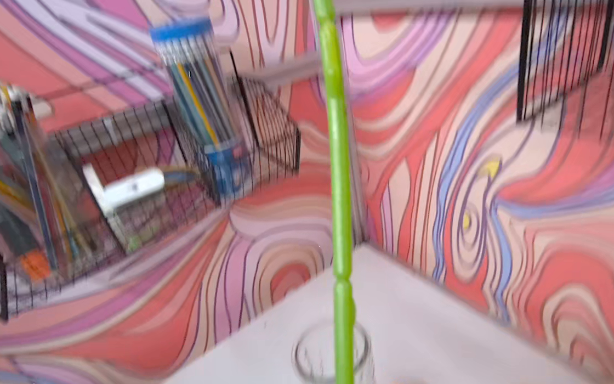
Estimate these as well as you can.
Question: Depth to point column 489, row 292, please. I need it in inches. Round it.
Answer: about 23 in

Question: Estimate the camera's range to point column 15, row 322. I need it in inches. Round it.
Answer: about 21 in

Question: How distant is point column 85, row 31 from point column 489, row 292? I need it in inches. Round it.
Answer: about 27 in

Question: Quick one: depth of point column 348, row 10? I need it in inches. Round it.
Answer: about 24 in

